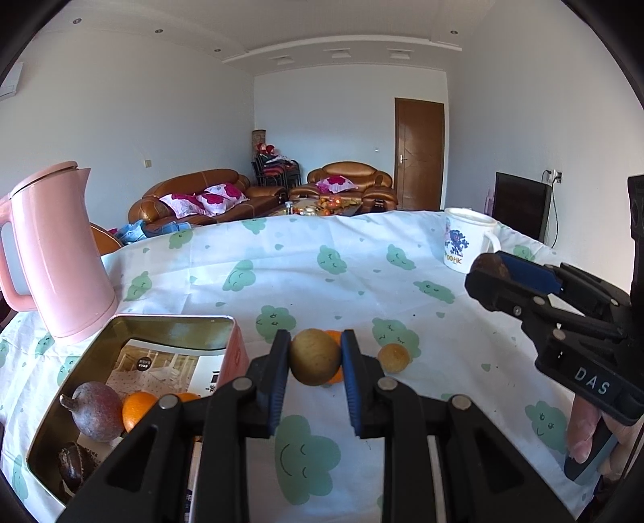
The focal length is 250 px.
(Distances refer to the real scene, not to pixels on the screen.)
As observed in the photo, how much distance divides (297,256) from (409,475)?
0.361 meters

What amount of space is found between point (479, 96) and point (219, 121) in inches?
144.54

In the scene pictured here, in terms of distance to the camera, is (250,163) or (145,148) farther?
(250,163)

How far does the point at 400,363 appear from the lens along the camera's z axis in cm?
18.7

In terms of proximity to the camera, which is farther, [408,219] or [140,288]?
[408,219]

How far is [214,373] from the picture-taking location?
19.3cm

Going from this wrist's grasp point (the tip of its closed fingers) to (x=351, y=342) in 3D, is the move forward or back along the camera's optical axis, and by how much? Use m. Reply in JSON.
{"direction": "back", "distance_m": 0.025}

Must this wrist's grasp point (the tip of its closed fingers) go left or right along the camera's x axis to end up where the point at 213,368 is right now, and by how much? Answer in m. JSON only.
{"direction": "left", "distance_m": 0.092}

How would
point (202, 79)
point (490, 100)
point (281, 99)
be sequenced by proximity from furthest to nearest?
point (281, 99)
point (202, 79)
point (490, 100)

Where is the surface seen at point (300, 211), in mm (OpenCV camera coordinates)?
(-121, -525, 1989)

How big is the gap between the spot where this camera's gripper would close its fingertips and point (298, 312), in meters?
0.149

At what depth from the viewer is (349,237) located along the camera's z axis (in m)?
0.415

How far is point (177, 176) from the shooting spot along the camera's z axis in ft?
7.956

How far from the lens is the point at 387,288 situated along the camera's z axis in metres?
0.322

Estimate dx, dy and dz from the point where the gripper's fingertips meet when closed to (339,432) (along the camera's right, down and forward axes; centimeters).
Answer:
(1.7, 7.6, 1.7)

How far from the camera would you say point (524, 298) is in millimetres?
90

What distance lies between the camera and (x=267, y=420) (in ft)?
0.217

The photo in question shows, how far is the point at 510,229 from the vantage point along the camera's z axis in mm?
413

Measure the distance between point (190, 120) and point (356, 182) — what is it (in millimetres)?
2577

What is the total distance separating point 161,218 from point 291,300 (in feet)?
7.522

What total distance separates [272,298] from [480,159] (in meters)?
3.163

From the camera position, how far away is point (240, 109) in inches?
136.57

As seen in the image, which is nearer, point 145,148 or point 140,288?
point 140,288

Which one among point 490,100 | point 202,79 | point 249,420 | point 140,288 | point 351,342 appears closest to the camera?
point 249,420

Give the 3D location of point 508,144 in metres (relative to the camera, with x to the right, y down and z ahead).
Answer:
(1.828, -1.242, 1.535)

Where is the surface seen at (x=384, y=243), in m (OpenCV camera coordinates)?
(0.122, -0.056, 0.419)

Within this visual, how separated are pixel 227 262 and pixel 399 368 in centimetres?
28.9
